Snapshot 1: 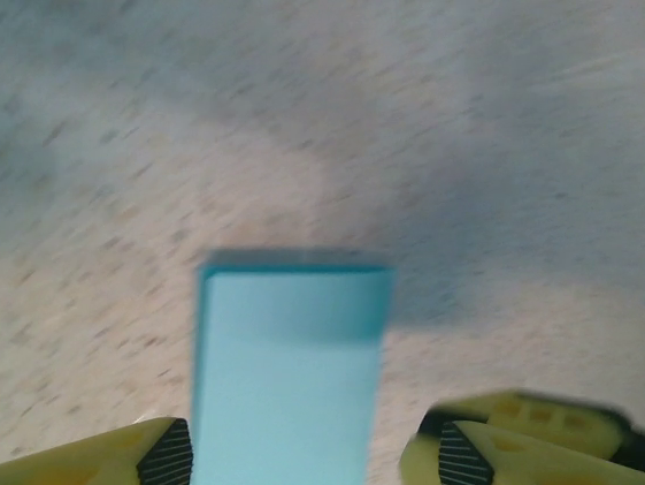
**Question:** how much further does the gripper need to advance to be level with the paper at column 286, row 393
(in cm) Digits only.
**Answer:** 8.6

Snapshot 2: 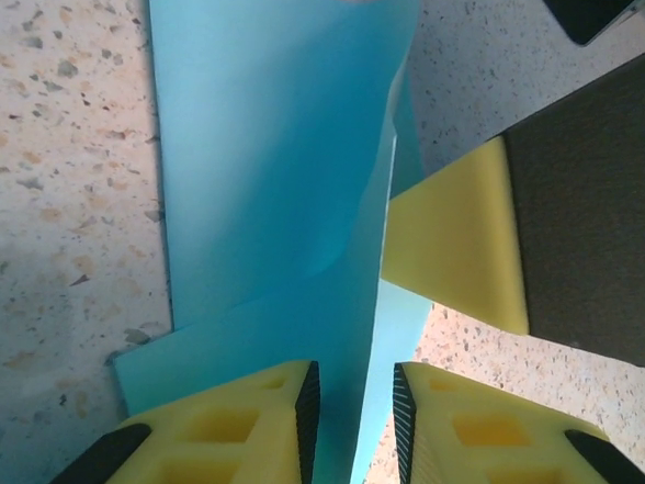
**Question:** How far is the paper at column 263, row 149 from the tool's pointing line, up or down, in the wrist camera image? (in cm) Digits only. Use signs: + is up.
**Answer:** 3.8

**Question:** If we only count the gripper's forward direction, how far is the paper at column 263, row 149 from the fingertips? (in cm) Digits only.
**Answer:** 4.6

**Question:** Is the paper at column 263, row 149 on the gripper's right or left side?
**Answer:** left

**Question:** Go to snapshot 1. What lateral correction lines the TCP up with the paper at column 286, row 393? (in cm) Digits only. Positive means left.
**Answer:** 1.3

